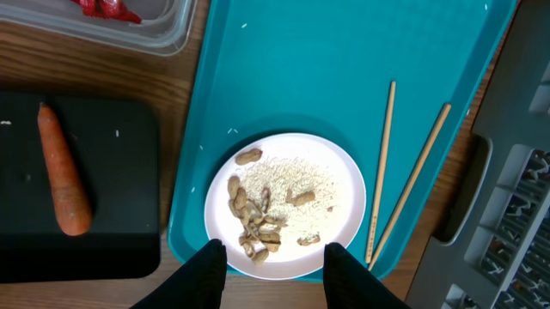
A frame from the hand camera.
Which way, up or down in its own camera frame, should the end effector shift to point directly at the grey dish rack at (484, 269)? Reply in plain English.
To be aimed dead at the grey dish rack, I should move in my camera view down.
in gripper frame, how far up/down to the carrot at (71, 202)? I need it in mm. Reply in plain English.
The gripper's vertical error to the carrot at (71, 202), expressed in its own frame, is 84mm down.
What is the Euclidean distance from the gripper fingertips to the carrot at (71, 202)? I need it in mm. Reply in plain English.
The straight-line distance between the gripper tips and the carrot is 255mm.
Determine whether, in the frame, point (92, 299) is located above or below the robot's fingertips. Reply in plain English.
Point (92, 299) appears below the robot's fingertips in the frame.
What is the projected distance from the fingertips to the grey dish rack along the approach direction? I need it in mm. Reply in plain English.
Ignoring sideways offset, the grey dish rack is ahead of the fingertips along the tool axis by 166mm.
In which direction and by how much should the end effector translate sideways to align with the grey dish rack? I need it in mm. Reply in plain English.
The TCP must translate sideways to align with the grey dish rack, by 249mm right.
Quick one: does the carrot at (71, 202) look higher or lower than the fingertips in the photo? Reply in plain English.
In the photo, the carrot at (71, 202) appears higher than the fingertips.
